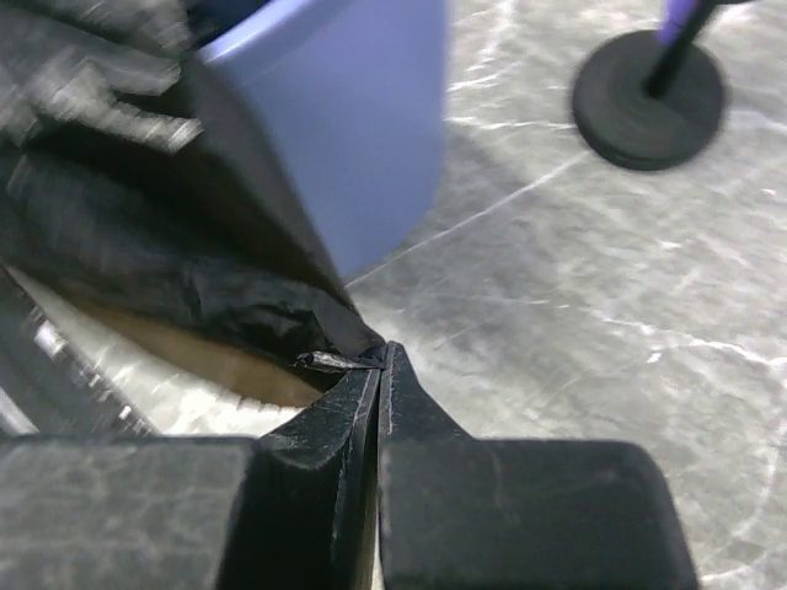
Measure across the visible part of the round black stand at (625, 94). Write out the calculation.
Physical span ≈ 10.9 cm
Endpoints: (576, 78), (718, 126)
Span in the image = √((718 − 576)² + (126 − 78)²) = 150 px
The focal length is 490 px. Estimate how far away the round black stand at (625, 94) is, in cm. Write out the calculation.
Distance from the camera = focal length × physical span / span in the image = 490 × 10.9 / 150 = 35.6 cm
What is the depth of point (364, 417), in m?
0.088
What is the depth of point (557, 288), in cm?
35.7
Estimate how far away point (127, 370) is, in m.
0.386
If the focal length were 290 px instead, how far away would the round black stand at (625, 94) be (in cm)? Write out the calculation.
Distance from the camera = focal length × physical span / span in the image = 290 × 10.9 / 150 = 21.1 cm
